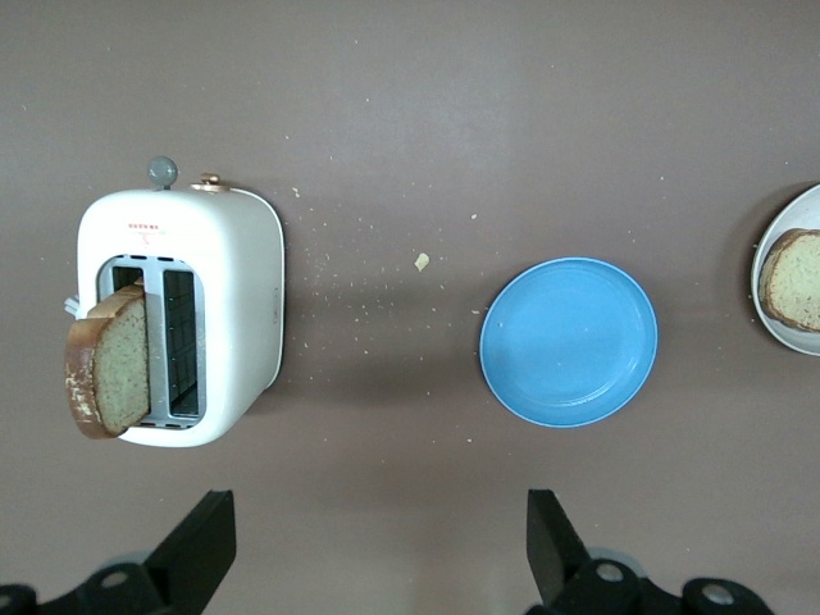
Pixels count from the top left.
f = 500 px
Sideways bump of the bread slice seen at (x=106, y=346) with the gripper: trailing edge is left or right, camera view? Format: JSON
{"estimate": "right"}
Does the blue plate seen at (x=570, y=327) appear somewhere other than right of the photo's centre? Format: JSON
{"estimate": "no"}
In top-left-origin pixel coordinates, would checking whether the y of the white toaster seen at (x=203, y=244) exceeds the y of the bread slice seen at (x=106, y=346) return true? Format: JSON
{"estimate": "no"}
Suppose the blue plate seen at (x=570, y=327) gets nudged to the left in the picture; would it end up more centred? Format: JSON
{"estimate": "yes"}
